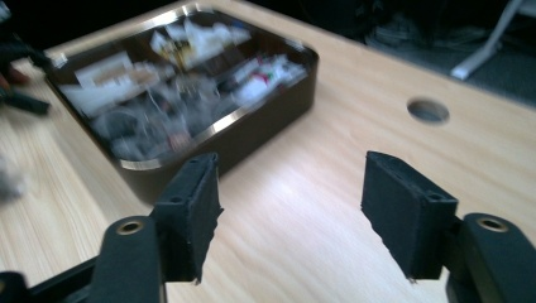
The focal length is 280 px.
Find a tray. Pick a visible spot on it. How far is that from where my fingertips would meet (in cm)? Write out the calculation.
Where the fingertips would meet: at (289, 167), depth ≈ 11.2 cm
Tray: at (190, 89), depth ≈ 29.9 cm
Forward = object depth − fingertip depth = 29.9 − 11.2 = 18.7 cm
Right of the fingertips ≈ -9.3 cm
Down from the fingertips ≈ -7.5 cm
Distance = √(forward² + right² + down²) = √(18.7² + (-9.3)² + (-7.5)²) = 22.2 cm
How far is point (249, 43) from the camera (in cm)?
38.7
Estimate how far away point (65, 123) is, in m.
0.35
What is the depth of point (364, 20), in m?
1.72
